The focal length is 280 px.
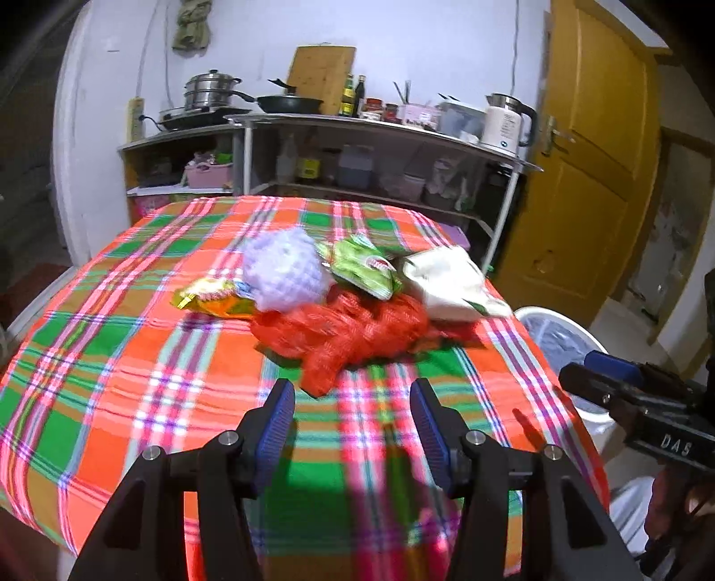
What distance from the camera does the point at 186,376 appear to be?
0.554 ft

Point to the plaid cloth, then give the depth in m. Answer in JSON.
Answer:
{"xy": [134, 358], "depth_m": 0.167}

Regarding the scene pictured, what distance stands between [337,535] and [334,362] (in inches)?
4.29

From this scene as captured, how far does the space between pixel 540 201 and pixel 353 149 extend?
2.864 feet

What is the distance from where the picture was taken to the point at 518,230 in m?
1.02

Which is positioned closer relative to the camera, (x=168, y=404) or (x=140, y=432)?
(x=140, y=432)

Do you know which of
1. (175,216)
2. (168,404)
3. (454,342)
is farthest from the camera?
(175,216)

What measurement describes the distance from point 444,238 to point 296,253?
35.7 cm

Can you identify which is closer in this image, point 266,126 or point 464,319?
point 464,319

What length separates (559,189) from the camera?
2.840 ft

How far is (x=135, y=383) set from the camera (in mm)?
150

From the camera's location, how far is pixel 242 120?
30.83 inches

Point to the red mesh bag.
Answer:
[344,340]

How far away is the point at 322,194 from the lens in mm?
1267

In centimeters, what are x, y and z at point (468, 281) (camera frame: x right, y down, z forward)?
(9.9, -2.7, 22.5)

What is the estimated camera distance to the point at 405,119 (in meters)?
0.89

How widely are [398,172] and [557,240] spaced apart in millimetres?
842

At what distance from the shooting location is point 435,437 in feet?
0.27

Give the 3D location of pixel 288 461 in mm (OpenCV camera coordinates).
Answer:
(-37, 84, 137)
